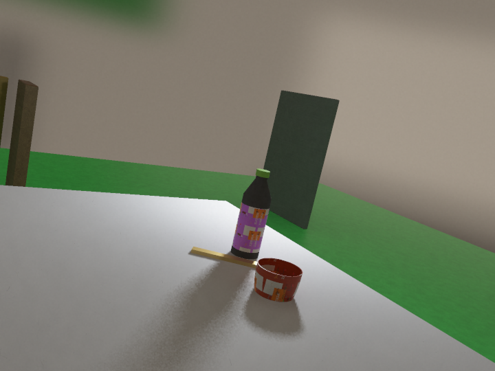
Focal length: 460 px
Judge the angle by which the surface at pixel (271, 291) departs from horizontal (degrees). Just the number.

82

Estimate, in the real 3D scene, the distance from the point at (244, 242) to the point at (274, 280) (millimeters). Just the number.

201

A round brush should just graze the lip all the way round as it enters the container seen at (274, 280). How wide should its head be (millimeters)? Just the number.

83

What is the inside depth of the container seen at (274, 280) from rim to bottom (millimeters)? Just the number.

47

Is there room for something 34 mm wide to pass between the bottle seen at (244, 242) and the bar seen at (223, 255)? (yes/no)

No.

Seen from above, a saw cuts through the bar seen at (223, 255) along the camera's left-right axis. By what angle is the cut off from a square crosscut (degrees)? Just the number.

87

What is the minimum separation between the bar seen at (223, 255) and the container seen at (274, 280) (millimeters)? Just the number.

62

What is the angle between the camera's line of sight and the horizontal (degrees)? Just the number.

10

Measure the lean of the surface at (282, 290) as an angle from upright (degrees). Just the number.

6

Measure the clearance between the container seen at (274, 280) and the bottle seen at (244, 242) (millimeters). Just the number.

118

